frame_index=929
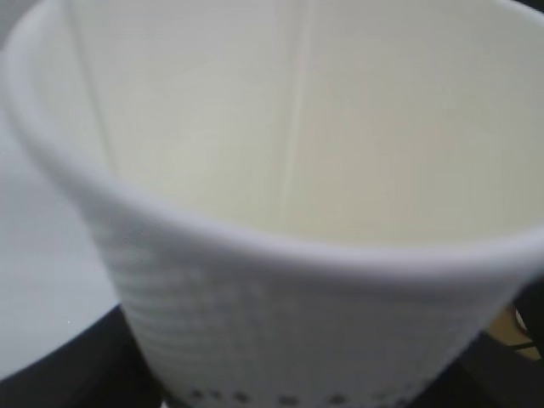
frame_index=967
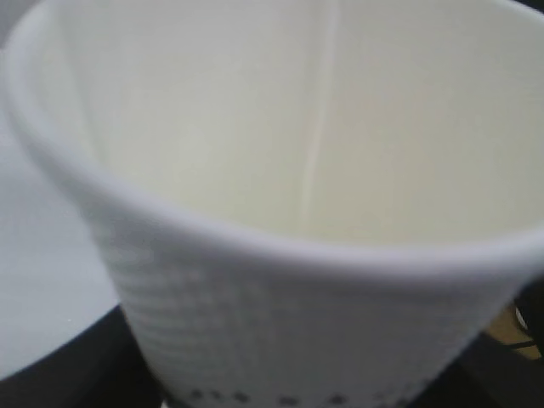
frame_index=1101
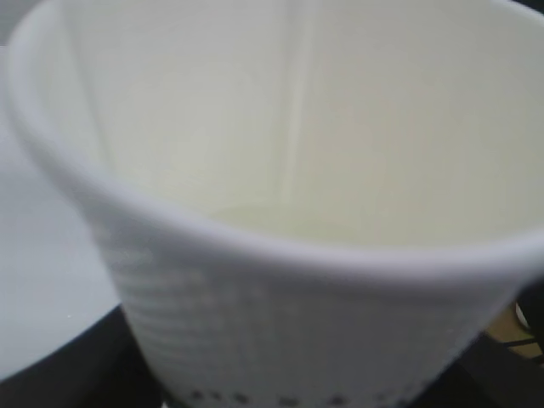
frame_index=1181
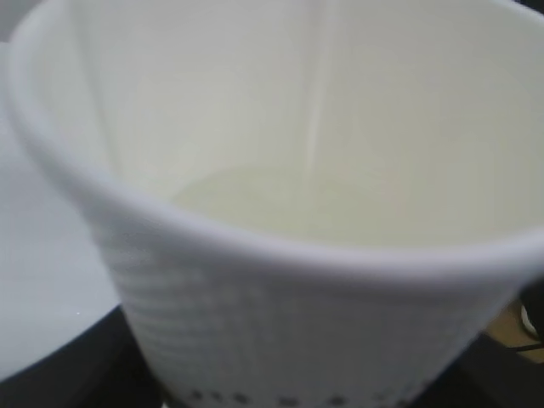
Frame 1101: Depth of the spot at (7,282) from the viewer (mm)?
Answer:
217
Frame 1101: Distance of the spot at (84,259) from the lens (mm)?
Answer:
235
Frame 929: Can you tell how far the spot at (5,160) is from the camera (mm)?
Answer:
325
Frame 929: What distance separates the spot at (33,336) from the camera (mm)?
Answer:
211
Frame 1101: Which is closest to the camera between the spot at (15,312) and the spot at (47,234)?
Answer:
spot at (15,312)
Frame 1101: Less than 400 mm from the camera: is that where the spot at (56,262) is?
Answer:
yes
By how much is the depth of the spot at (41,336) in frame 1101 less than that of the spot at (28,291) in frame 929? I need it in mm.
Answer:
37
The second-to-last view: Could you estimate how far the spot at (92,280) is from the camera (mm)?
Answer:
225
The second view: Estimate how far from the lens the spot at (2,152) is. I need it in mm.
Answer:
333
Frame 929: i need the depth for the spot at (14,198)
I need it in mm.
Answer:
291
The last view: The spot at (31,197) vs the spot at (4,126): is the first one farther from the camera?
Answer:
no
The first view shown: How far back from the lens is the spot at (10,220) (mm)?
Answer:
273
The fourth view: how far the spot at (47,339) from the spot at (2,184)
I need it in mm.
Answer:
131
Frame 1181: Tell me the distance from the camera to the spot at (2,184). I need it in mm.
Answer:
276
